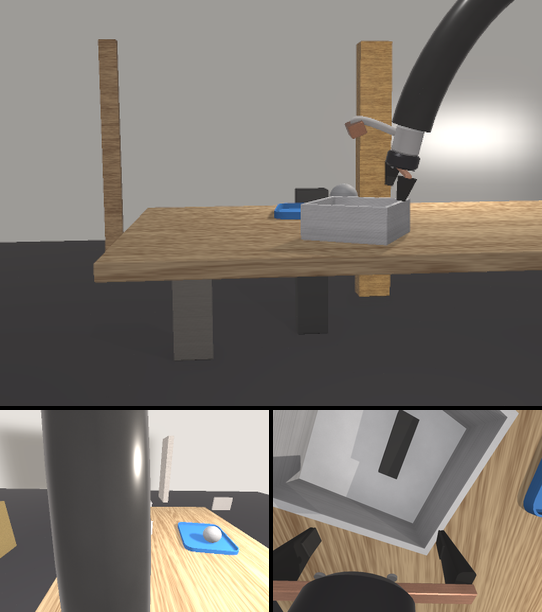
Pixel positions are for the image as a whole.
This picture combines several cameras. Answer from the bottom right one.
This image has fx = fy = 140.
How far would I have to move to get from the bin at pixel x=349, y=458 to pixel x=539, y=445 in a straight line?
[1] 0.03 m
[2] 0.26 m
[3] 0.13 m
[4] 0.07 m
[2]
How far would I have to move to get from the block at pixel x=398, y=444 to pixel x=298, y=503 in a straight line?
[1] 0.11 m
[2] 0.17 m
[3] 0.04 m
[4] 0.07 m
[1]
How far would I have to move to get from pixel x=516, y=585 to pixel x=309, y=522 in a straight line?
[1] 0.80 m
[2] 0.44 m
[2]
How far would I have to move to get from pixel x=368, y=450 to pixel x=498, y=556 in a straight line?
[1] 0.53 m
[2] 0.30 m
[3] 0.96 m
[2]
